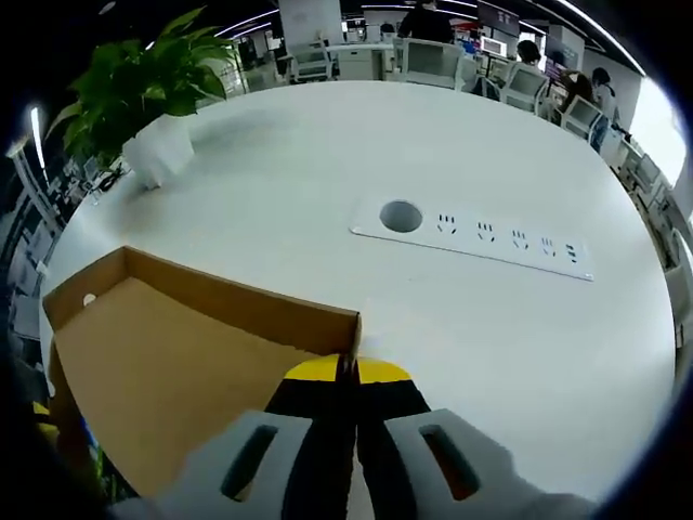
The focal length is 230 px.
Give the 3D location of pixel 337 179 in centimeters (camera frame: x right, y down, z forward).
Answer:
(-1.2, -9.0, 25.6)

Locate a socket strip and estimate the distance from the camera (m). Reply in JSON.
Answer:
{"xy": [476, 241], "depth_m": 0.191}

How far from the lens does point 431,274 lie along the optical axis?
17.7 centimetres

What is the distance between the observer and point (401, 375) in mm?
87

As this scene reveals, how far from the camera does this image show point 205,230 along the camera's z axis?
0.768 ft

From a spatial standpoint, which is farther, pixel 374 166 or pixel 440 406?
pixel 374 166

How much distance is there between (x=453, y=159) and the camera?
0.873 ft

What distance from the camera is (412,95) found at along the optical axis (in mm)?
435

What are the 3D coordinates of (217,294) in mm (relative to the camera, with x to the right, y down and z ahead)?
(-89, 26, 135)

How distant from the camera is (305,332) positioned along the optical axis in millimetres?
130

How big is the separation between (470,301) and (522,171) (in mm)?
248

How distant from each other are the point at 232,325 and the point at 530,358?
0.238 meters

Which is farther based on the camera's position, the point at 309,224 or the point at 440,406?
the point at 309,224

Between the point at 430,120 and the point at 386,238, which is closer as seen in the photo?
the point at 386,238

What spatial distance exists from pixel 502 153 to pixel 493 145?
0.077 feet

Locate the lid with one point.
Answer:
(162,369)

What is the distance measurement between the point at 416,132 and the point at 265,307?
0.334m

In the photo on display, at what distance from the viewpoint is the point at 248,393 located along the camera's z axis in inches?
4.75

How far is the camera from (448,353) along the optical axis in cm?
14.1
